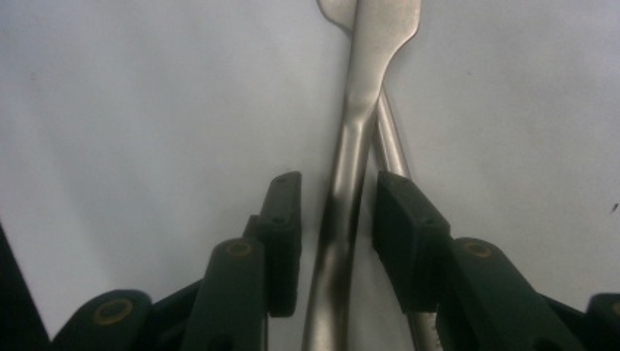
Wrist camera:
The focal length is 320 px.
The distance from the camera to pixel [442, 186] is 11.0 centimetres.
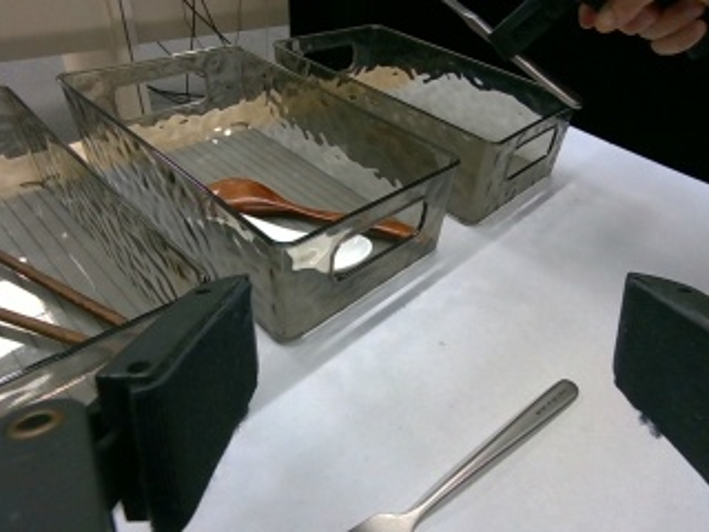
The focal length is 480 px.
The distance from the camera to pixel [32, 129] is 33.8 centimetres.
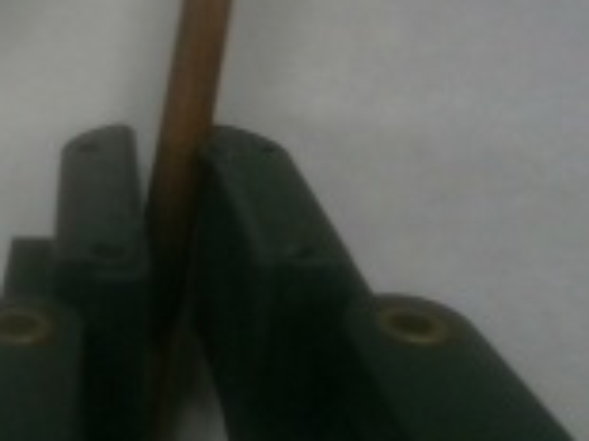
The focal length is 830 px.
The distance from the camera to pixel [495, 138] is 11.5 centimetres.
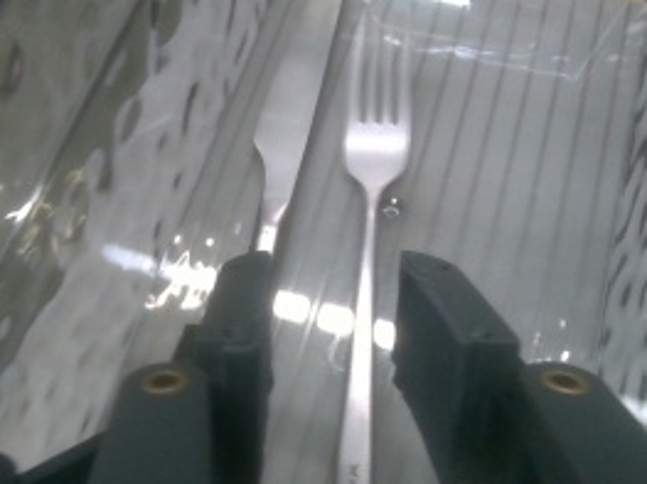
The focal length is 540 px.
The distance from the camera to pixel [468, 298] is 8.4 centimetres.
